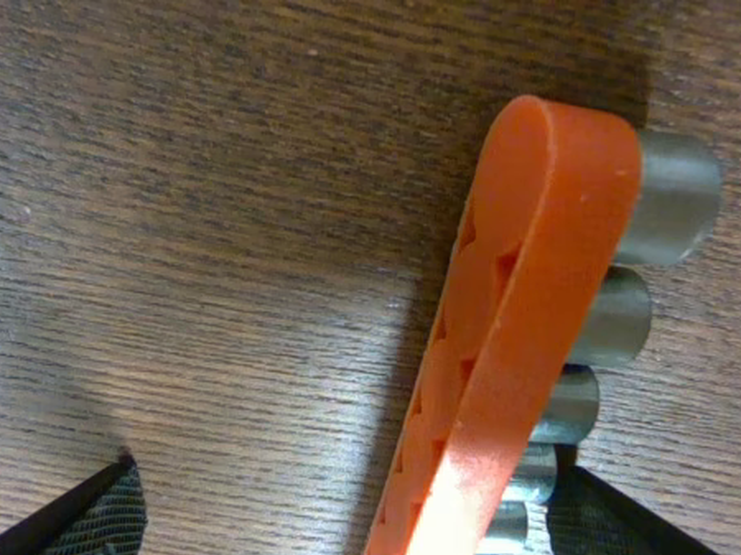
**Before grasping the orange bit holder at (554, 190), what lateral and vertical alignment move is needed in cm? Round it. Say it as you would aloud.**
two centimetres to the right, six centimetres up

